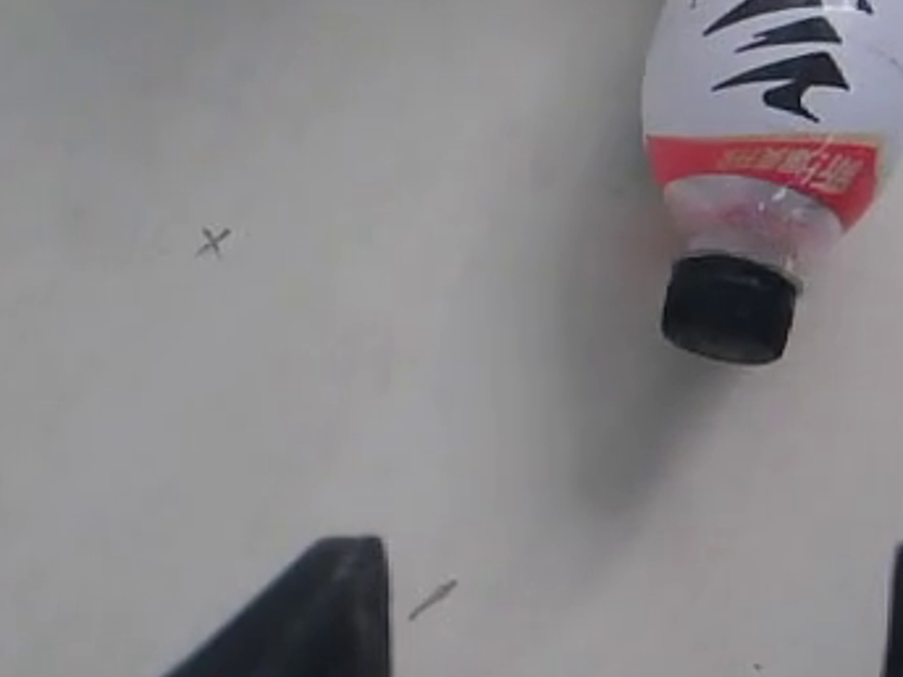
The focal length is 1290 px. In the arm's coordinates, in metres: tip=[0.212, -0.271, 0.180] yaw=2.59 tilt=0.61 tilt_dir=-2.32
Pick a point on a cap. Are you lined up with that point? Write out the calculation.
Cap: at (731, 308)
Where the gripper would land if it went straight down: (534, 615)
Error right in the image ≈ 0.040 m
Error up in the image ≈ 0.068 m
Image right, in the arm's axes = (cos(yaw), sin(yaw)) = (cos(2.59), sin(2.59)) = (-0.852, 0.524)
Image up, in the arm's axes = (-sin(yaw), cos(yaw)) = (-0.524, -0.852)
Move = error right * image right + error up * image up = 0.040 * (-0.852, 0.524) + 0.068 * (-0.524, -0.852) = (-0.070, -0.037) m
Target = tip + move = (0.212, -0.271) + (-0.070, -0.037) = (0.142, -0.308) m
Distance to move = sqrt((-0.070)^2 + (-0.037)^2) = 0.079 m
Lined up (within 0.02 m)? 0.079 >= 0.02, so no
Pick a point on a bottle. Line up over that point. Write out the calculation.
Bottle: at (783, 61)
Where the gripper would land if it went straight down: (534, 615)
Error right in the image ≈ 0.049 m
Error up in the image ≈ 0.121 m
Image right, in the arm's axes = (cos(yaw), sin(yaw)) = (cos(2.59), sin(2.59)) = (-0.852, 0.524)
Image up, in the arm's axes = (-sin(yaw), cos(yaw)) = (-0.524, -0.852)
Move = error right * image right + error up * image up = 0.049 * (-0.852, 0.524) + 0.121 * (-0.524, -0.852) = (-0.105, -0.077) m
Target = tip + move = (0.212, -0.271) + (-0.105, -0.077) = (0.107, -0.348) m
Distance to move = sqrt((-0.105)^2 + (-0.077)^2) = 0.130 m
Lined up before moving (within 0.02 m)? 0.130 >= 0.02, so no
